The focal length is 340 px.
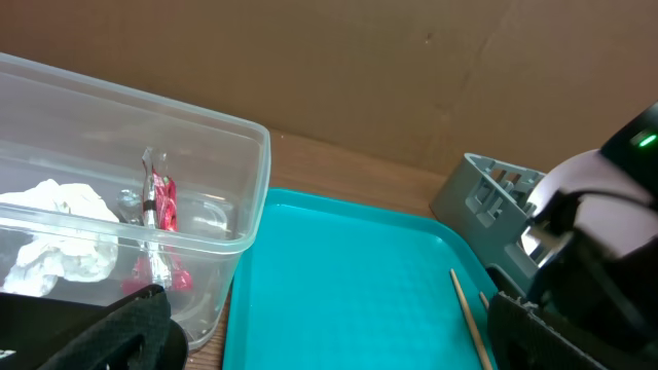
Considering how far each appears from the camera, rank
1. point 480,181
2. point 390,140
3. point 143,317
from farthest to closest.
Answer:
point 390,140
point 480,181
point 143,317

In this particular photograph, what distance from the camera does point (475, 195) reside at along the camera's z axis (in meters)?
0.468

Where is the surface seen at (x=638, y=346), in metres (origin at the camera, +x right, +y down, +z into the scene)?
(0.187, 0.097, 0.201)

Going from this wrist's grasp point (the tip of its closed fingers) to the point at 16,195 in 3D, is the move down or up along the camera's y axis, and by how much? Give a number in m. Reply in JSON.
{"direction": "up", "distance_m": 0.026}

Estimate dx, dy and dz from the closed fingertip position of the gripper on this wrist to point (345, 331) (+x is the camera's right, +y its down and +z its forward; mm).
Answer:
(15, 93, 195)

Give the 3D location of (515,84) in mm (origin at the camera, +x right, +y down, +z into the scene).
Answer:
(337, -184, 603)

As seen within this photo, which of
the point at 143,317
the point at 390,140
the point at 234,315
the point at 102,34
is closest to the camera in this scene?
the point at 143,317

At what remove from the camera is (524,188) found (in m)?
0.572

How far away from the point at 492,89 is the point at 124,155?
588 millimetres

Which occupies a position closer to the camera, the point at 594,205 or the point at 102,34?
the point at 594,205

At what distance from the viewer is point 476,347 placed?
32.1 centimetres

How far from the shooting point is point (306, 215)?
41.1 centimetres

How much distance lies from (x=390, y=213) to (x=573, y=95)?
0.465 metres

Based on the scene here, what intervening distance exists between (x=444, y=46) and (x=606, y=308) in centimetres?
46.2

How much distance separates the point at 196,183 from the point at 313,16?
323 millimetres

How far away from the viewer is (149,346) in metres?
0.086

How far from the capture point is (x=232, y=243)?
0.190 metres

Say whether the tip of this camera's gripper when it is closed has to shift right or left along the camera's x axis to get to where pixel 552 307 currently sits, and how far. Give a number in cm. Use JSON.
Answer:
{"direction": "right", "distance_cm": 17.0}

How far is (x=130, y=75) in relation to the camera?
53.6 centimetres

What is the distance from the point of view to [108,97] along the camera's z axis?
299 millimetres

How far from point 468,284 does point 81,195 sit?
1.306 ft

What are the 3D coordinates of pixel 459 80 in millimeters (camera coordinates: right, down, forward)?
(228, -187, 589)

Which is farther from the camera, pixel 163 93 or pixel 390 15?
pixel 163 93

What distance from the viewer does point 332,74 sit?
562 millimetres

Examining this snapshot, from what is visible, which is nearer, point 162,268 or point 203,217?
point 162,268

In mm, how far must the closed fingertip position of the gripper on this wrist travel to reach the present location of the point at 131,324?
49

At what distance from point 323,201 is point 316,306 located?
153 millimetres
